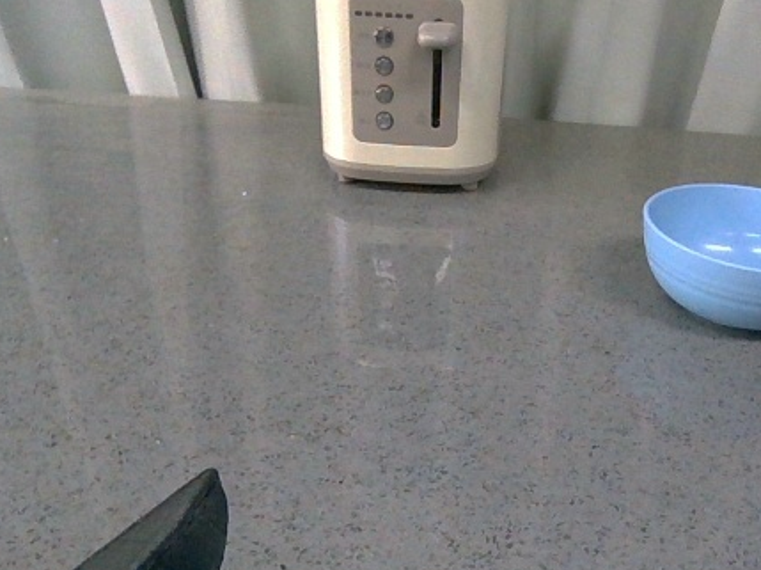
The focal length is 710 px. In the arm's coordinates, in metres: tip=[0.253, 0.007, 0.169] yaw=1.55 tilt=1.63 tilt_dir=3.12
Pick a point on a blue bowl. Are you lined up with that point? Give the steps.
Blue bowl: pixel (745, 270)
Going straight down, the gripper lands: below the picture
Error right in the picture ≈ 0.150 m
Error up in the picture ≈ 0.272 m
Picture right, in the arm's axes = (cos(yaw), sin(yaw)) = (cos(1.55), sin(1.55)) = (0.021, 1.000)
Picture up, in the arm's axes = (-sin(yaw), cos(yaw)) = (-1.000, 0.021)
Move = error right · picture right + error up · picture up = 0.150 · (0.021, 1.000) + 0.272 · (-1.000, 0.021) = (-0.269, 0.156) m
Goal = tip + move = (0.253, 0.007) + (-0.269, 0.156) = (-0.016, 0.163) m
Length of the move = √((-0.269)² + 0.156²) = 0.311 m
Lined up (within 0.02 m)? 0.311 ≥ 0.02, so no
